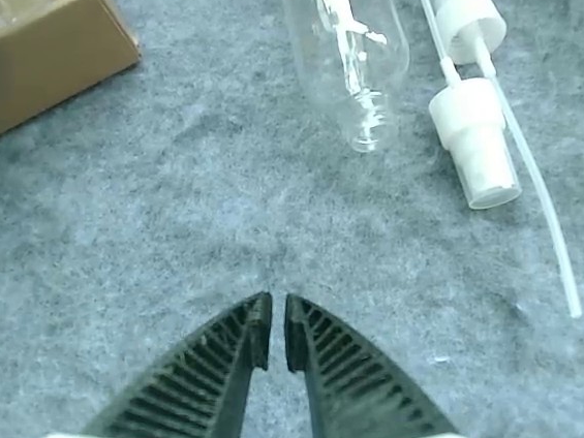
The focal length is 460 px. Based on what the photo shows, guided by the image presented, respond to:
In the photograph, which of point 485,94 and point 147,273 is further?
point 147,273

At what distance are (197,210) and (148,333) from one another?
4.9 cm

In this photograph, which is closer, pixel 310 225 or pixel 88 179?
pixel 310 225

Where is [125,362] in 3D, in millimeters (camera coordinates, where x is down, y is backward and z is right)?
(50, -165, -58)

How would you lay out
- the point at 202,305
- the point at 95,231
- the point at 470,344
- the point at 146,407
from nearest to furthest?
1. the point at 146,407
2. the point at 470,344
3. the point at 202,305
4. the point at 95,231

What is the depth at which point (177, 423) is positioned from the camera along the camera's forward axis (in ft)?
0.273

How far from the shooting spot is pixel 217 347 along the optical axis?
0.351ft

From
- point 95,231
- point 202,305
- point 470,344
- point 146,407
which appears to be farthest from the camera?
point 95,231

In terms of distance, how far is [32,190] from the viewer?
0.201 meters

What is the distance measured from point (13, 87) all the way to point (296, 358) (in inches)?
6.61

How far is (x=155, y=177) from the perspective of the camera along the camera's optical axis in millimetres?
192

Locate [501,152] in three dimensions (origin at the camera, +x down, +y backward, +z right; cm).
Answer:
(-2.2, -15.2, 6.9)

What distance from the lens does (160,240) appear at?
181 mm

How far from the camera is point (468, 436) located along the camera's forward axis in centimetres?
13.6

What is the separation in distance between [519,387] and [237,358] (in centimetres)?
9.0

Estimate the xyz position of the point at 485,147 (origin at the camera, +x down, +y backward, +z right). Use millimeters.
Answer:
(-24, -153, 64)

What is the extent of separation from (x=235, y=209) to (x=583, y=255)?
4.78 inches

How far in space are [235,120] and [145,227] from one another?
0.057 meters

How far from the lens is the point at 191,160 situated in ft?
0.629

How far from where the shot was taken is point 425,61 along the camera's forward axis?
189 millimetres

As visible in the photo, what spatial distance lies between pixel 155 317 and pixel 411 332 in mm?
90

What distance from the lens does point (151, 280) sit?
175 mm

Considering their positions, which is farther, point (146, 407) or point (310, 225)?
point (310, 225)
